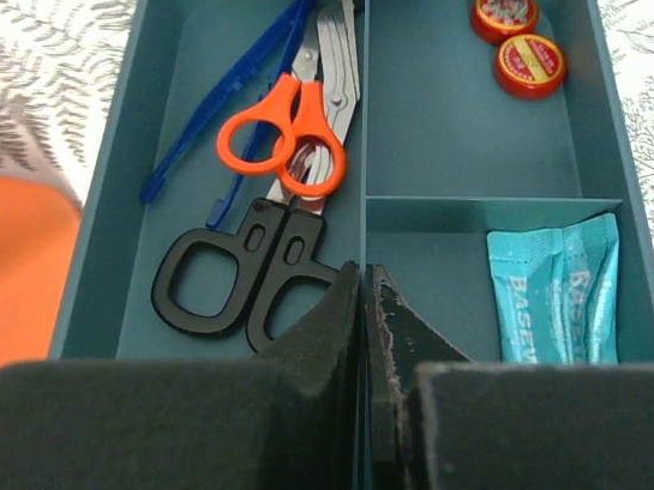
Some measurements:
- Does the red-gold tin at (529,70) measure less than 12 mm from side to side?
- No
- The tray at (477,162) is how far from the camera?
- Looks like 184 mm.
- Estimate the distance from the camera to the red-gold tin at (529,70).
- Depth: 187 mm.
